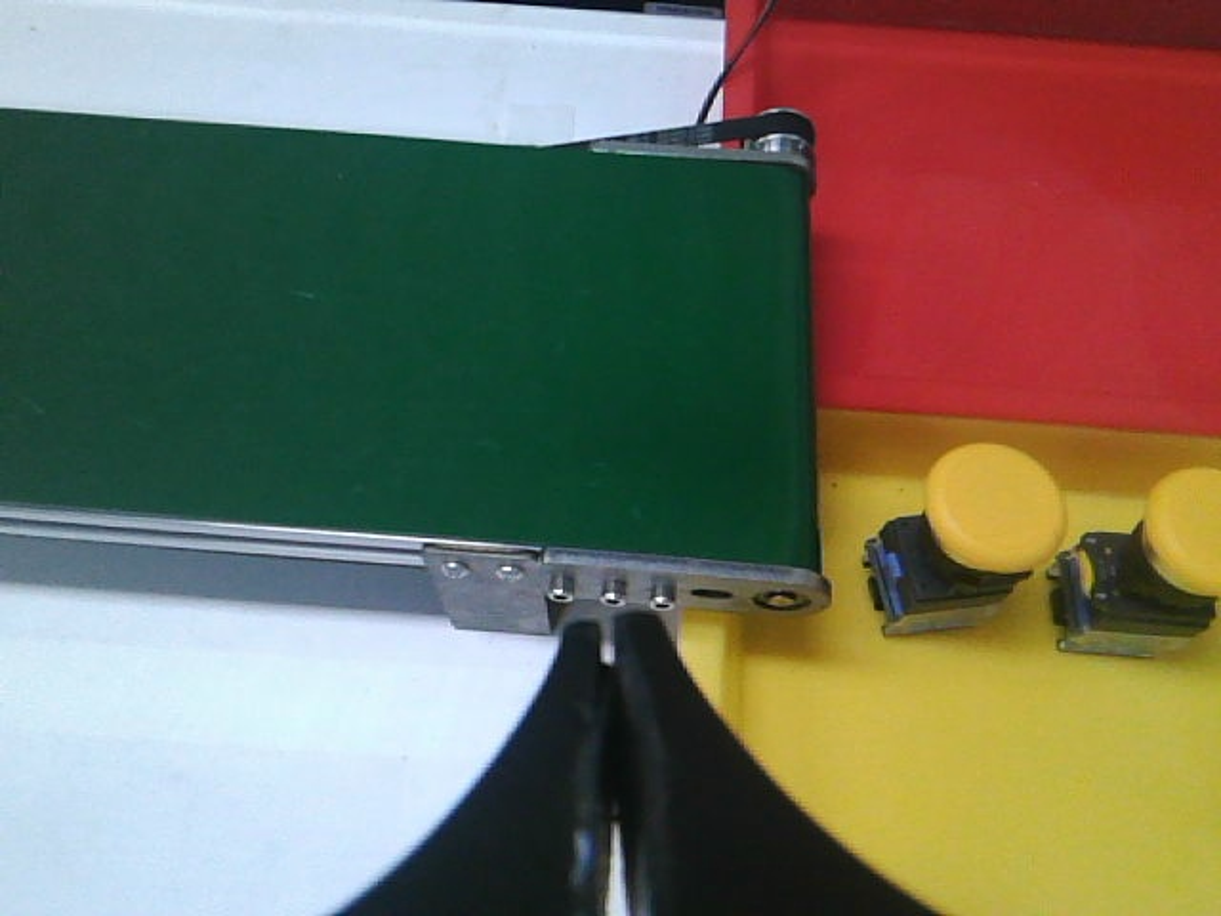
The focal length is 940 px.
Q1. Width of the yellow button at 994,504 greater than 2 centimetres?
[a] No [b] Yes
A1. [b] Yes

